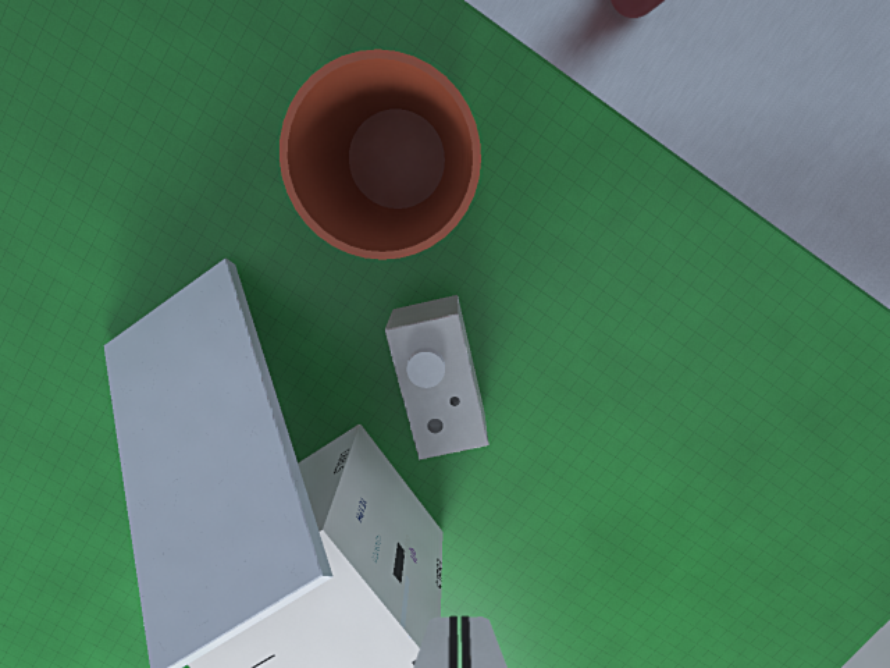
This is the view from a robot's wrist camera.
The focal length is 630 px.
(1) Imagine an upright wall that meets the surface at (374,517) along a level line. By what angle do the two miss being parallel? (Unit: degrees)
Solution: 0
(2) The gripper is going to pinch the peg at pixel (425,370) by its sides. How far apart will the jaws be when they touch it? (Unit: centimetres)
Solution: 1.7
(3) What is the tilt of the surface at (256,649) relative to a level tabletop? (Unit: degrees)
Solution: 0
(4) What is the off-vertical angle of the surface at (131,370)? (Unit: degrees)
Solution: 46
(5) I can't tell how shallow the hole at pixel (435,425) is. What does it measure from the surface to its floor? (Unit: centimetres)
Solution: 0.6
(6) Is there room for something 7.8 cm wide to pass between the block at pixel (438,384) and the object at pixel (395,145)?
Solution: No
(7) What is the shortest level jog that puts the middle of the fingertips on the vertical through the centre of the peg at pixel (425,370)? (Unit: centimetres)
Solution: 1.4
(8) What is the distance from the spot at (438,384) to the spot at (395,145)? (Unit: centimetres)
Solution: 11.7
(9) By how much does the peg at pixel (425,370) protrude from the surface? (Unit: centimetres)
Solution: 0.7
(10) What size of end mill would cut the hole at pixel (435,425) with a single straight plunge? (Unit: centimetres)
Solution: 0.8
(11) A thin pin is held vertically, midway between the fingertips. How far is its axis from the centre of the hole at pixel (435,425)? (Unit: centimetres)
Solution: 2.9
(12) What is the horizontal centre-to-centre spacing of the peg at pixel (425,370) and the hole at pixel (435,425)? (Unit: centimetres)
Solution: 3.1
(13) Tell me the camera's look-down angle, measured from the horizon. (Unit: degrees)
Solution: 75
